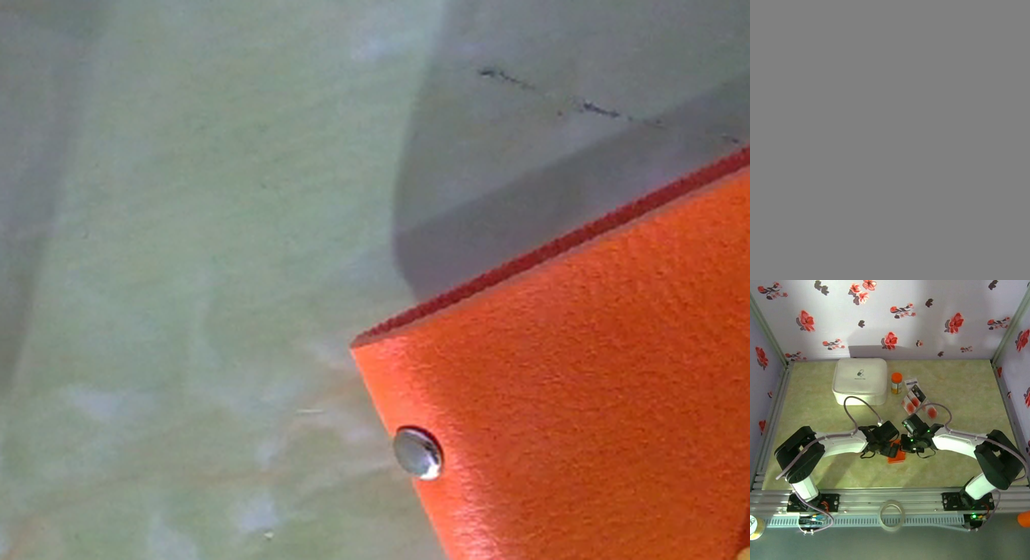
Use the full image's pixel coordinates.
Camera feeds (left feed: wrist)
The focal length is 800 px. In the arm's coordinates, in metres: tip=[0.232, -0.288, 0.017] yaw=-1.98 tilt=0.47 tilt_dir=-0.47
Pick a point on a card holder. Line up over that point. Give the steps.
Card holder: at (649, 449)
Going straight down, the gripper lands at: (331, 517)
Error right in the picture ≈ 0.035 m
Error up in the picture ≈ 0.012 m
Picture right, in the arm's axes = (cos(yaw), sin(yaw)) = (cos(-1.98), sin(-1.98)) = (-0.398, -0.917)
Picture up, in the arm's axes = (-sin(yaw), cos(yaw)) = (0.917, -0.398)
Move = error right * picture right + error up * picture up = 0.035 * (-0.398, -0.917) + 0.012 * (0.917, -0.398) = (-0.003, -0.037) m
New position = tip + move = (0.232, -0.288) + (-0.003, -0.037) = (0.229, -0.325) m
Distance to move = sqrt((-0.003)^2 + (-0.037)^2) = 0.037 m
Lined up before the move (within 0.02 m)? 0.037 >= 0.02, so no
